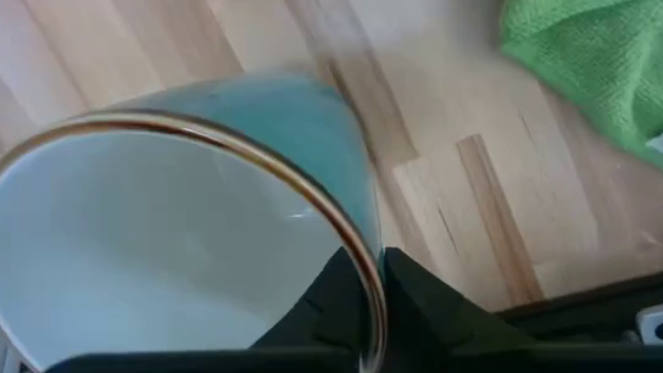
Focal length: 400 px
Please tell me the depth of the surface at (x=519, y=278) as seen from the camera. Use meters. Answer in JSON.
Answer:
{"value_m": 0.198}
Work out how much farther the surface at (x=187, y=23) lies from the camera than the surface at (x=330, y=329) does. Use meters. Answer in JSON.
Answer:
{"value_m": 0.127}
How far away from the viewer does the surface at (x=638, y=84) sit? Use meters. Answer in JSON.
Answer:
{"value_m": 0.149}
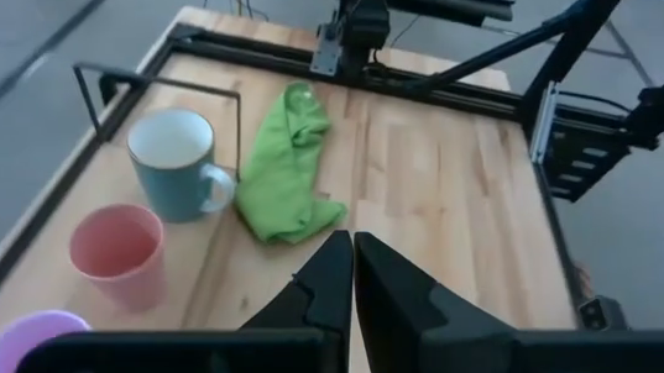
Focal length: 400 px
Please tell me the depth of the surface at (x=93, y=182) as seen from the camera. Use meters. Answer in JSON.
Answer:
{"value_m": 0.541}
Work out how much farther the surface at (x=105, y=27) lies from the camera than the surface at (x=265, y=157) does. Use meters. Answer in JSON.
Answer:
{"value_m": 1.429}
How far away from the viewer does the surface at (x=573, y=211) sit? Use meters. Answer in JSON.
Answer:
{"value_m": 1.806}
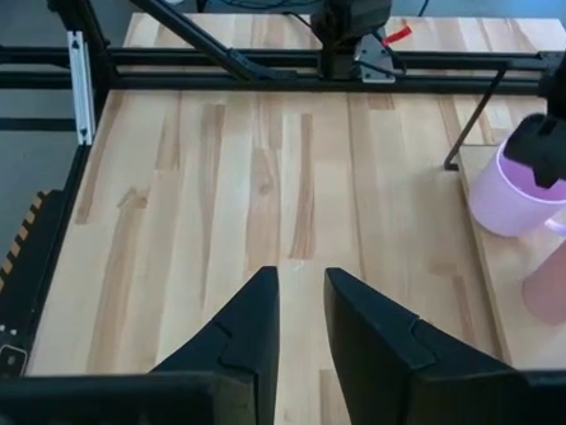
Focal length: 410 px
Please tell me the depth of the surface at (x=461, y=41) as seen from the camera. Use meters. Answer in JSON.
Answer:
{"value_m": 0.702}
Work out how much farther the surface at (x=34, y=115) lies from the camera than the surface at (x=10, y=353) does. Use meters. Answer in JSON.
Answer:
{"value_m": 1.347}
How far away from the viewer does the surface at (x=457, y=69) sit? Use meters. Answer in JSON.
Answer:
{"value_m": 0.668}
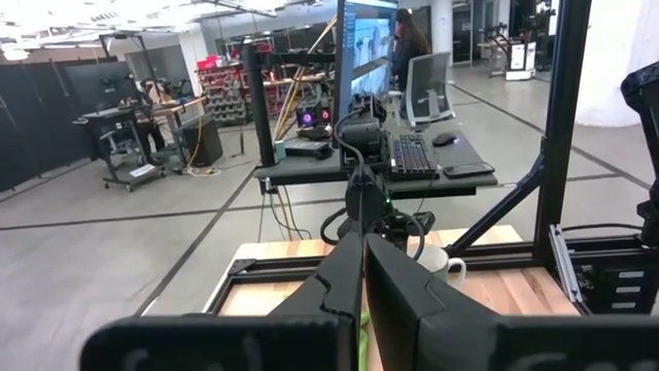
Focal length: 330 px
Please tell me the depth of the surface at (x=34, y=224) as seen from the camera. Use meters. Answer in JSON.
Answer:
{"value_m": 3.285}
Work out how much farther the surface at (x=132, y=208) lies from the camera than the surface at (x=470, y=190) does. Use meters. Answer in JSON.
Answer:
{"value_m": 2.341}
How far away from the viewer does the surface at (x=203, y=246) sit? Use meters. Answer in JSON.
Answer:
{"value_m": 2.558}
